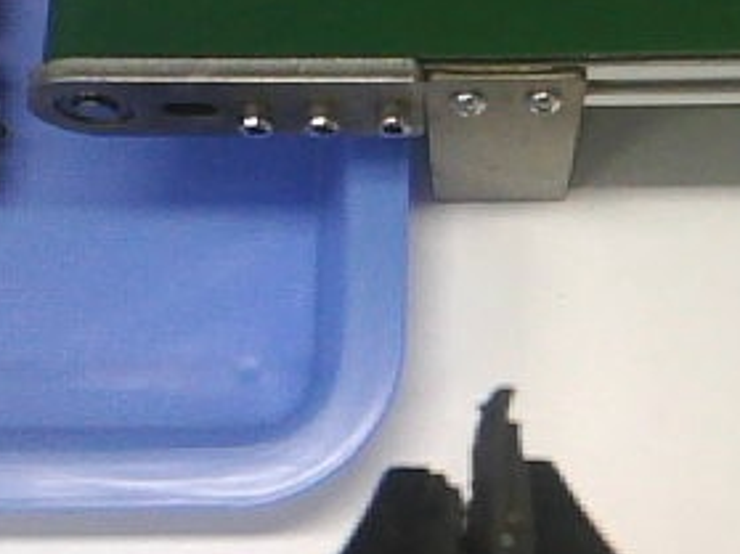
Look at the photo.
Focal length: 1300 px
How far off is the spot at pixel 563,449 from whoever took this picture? Roughly 31.0 centimetres.
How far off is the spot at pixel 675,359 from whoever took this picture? Roughly 31.4 centimetres.
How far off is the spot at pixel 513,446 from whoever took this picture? Roughly 11.8 centimetres.
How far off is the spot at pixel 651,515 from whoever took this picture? Roughly 30.4 centimetres.
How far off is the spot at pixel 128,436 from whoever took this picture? Roughly 30.3 centimetres.
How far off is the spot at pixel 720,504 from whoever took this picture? Roughly 30.3 centimetres.
